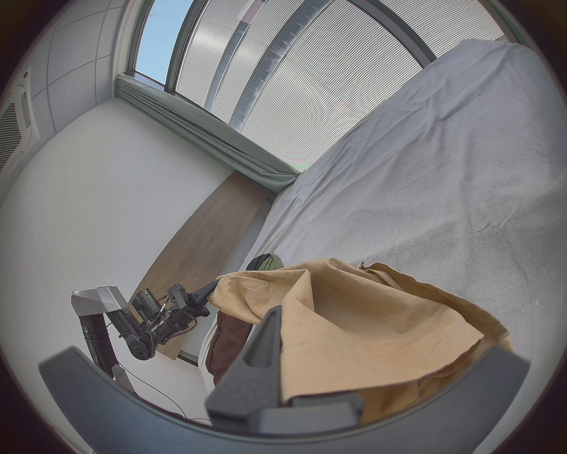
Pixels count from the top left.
depth at pixel (316,195) - 62.5 cm
camera depth of pixel (301,181) - 104.5 cm
range to pixel (244,229) - 116.4 cm
pixel (347,91) distance from lens - 75.6 cm
